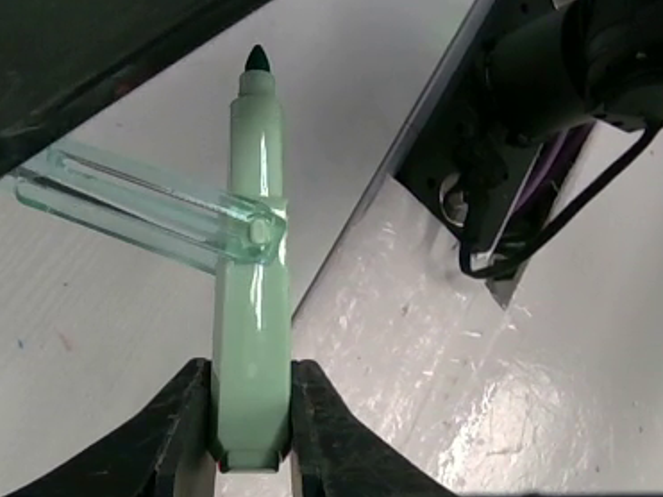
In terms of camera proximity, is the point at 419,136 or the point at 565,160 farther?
the point at 565,160

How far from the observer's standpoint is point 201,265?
0.12m

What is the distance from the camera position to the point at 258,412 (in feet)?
0.37

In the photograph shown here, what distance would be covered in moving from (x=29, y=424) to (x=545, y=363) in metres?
0.30

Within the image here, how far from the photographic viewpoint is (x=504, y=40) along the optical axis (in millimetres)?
402

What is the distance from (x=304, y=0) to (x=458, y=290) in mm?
173

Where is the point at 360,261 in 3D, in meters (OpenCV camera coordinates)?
(0.014, 0.007, 0.356)

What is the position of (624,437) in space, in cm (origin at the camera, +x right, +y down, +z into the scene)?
(19.3, 12.5, 46.7)

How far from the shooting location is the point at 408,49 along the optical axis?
39.2cm

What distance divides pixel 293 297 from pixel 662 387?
0.31 metres

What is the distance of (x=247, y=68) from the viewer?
14.0cm

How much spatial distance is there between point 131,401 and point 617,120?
10.22 inches

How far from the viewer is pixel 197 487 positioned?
0.256 feet

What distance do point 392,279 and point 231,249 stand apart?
9.93 inches

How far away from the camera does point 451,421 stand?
1.248ft

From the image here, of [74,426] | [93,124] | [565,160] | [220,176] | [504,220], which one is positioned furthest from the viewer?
[565,160]

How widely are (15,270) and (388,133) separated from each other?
0.667ft

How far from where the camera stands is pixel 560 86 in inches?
14.47

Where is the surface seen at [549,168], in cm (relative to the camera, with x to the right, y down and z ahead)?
(13.3, -4.8, 44.5)

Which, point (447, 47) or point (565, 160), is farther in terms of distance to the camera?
point (565, 160)

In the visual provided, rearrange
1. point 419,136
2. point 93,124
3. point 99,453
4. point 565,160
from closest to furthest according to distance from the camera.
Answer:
point 99,453 < point 93,124 < point 419,136 < point 565,160

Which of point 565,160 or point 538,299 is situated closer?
point 538,299

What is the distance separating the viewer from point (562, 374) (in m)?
0.44
